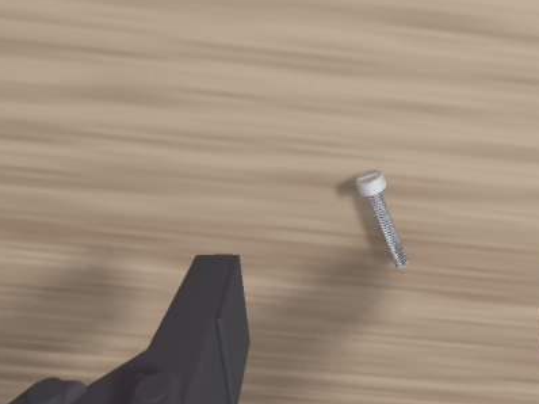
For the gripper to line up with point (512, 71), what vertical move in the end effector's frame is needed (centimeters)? up 3.7 centimetres
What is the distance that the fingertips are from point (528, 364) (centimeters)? around 8.8 centimetres
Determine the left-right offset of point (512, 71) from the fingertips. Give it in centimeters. right 3.1 centimetres
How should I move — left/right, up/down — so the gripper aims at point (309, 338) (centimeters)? left 2.2 centimetres and down 5.0 centimetres
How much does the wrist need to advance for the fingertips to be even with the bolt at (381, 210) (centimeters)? around 3.5 centimetres
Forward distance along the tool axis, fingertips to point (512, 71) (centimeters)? around 4.0 centimetres
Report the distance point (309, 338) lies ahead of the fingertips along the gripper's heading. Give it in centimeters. around 4.0 centimetres
